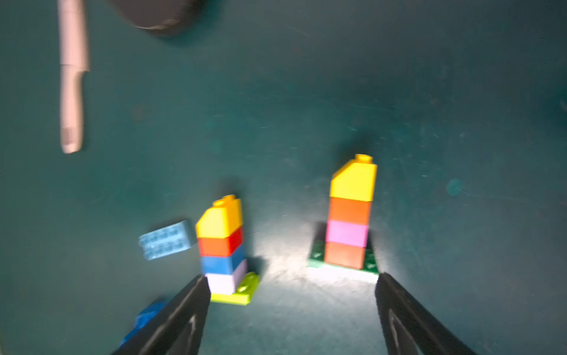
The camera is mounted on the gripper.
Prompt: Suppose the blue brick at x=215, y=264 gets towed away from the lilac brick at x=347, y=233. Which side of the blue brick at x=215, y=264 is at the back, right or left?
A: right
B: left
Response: A: right

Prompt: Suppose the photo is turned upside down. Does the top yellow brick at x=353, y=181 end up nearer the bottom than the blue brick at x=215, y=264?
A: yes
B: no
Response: A: yes

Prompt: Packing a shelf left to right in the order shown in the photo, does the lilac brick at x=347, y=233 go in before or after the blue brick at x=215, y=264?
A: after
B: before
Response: A: after

